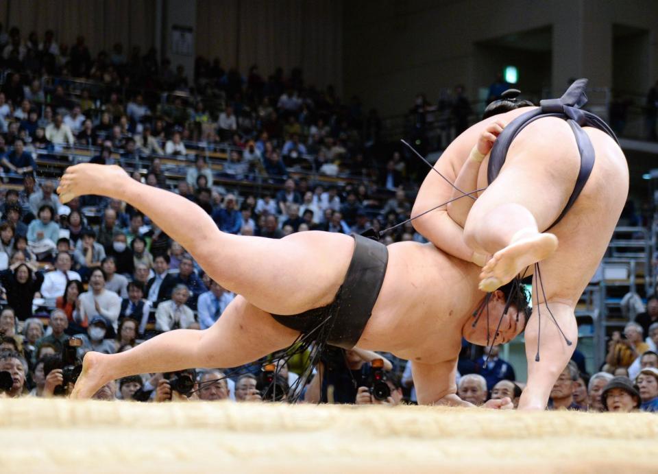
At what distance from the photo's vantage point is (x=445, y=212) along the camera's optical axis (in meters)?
4.62

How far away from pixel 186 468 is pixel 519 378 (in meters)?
13.4

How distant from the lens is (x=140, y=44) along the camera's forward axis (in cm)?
2859

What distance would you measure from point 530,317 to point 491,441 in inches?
87.5

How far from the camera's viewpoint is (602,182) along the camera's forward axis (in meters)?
4.16

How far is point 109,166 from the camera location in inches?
165

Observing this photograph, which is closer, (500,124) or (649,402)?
(500,124)

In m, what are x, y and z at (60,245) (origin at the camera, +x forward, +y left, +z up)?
(12.41, 1.94, -0.06)

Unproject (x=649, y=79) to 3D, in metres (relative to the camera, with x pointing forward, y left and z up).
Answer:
(25.95, -4.84, 2.38)

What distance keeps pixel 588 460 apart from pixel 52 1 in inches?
1024

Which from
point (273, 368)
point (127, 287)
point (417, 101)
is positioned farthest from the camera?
point (417, 101)

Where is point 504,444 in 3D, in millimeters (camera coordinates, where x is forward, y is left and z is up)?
(2109, -216, -254)

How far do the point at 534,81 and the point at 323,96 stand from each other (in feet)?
12.0

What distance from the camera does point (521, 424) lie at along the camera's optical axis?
7.45 feet

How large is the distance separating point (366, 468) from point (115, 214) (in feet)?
40.2

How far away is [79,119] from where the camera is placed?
1902cm

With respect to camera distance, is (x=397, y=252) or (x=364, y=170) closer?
(x=397, y=252)

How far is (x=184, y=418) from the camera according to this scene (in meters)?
2.05

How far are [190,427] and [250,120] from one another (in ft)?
74.2

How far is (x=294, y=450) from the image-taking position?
186cm

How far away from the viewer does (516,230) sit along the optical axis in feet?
11.5

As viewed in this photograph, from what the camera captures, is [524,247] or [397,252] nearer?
[524,247]

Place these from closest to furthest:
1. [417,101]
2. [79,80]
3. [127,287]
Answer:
[127,287]
[79,80]
[417,101]
